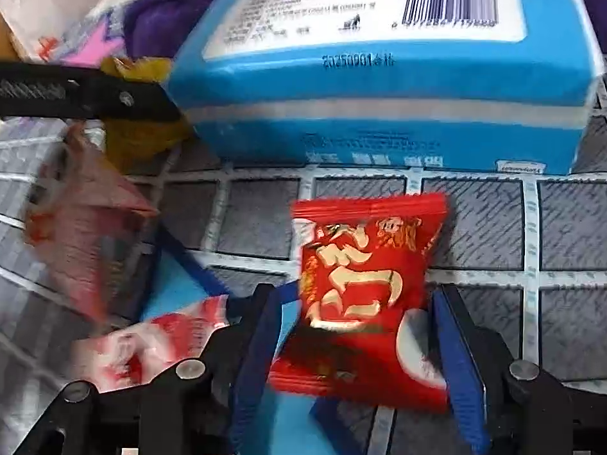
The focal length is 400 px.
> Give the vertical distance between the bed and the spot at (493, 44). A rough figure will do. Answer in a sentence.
It's 6 centimeters up.
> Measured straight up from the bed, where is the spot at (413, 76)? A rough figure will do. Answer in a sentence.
Its height is 5 centimeters.
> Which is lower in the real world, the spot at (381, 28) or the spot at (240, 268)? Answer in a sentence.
The spot at (240, 268) is lower.
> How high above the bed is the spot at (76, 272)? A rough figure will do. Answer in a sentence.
It's 3 centimeters up.
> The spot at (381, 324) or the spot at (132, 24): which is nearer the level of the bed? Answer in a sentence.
It's the spot at (381, 324).
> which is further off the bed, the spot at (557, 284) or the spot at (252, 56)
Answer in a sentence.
The spot at (252, 56) is higher.
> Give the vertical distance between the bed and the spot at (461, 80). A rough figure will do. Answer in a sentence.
It's 5 centimeters up.
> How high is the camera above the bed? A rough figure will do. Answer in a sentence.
It's 12 centimeters up.
